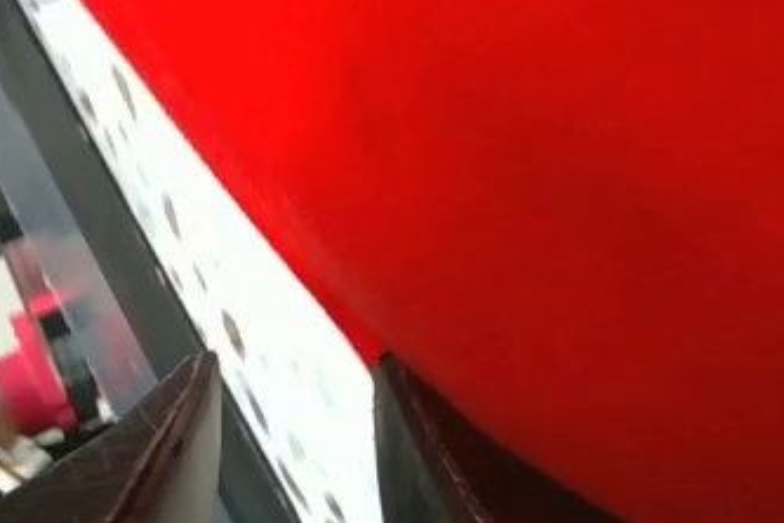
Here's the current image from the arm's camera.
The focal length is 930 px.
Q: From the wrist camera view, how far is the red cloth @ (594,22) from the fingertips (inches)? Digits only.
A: 3.3
